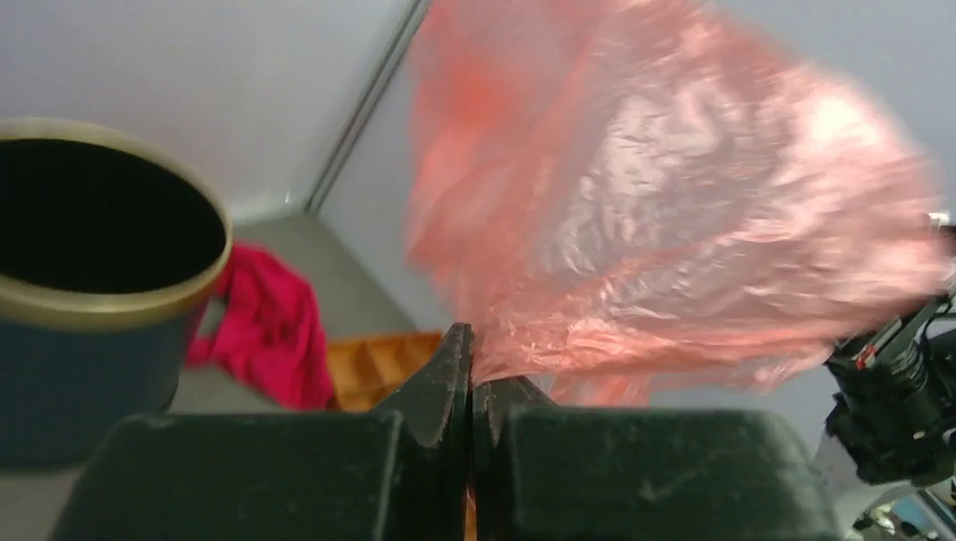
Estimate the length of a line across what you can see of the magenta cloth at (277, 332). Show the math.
Physical span: about 17.4 cm
Edges: (254, 387), (301, 277)
Span in pixels = sqrt((301 - 254)^2 + (387 - 277)^2) = 120 px
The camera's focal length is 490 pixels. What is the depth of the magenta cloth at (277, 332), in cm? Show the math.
Depth = focal length * physical span / span in pixels = 490 * 17.4 / 120 = 71.0 cm
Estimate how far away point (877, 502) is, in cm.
44.3
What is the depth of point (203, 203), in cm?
49.9
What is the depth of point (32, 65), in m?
0.495
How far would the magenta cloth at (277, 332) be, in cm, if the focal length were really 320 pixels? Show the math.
Depth = focal length * physical span / span in pixels = 320 * 17.4 / 120 = 46.4 cm
